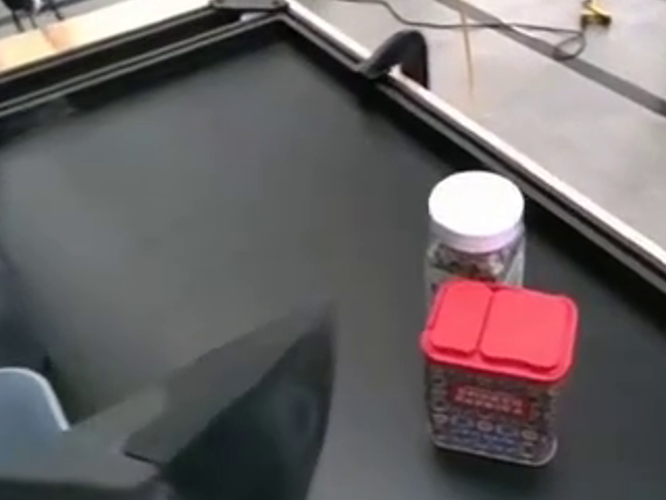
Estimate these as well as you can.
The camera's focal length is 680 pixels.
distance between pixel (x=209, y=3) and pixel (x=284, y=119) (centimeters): 23.8
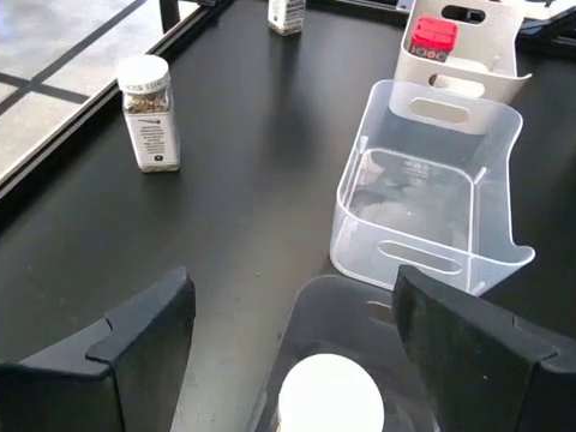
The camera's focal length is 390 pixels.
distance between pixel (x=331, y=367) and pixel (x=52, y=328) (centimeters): 23.9
